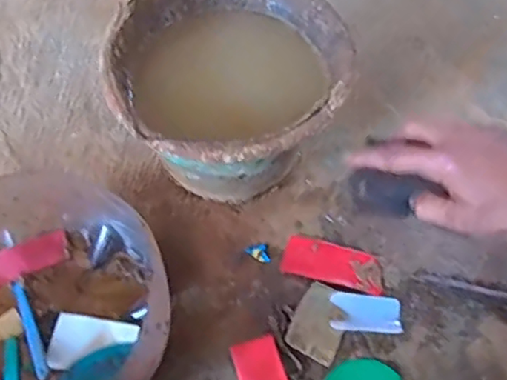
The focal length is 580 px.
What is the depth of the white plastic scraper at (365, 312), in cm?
61.6
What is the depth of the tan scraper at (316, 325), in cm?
61.2
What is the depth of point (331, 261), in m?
0.646
